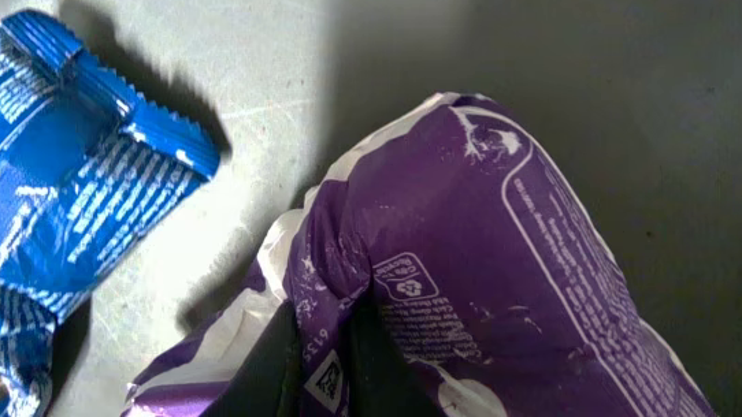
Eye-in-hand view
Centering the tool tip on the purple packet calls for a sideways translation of 0.021 metres to the right.
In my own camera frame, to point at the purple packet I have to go up.
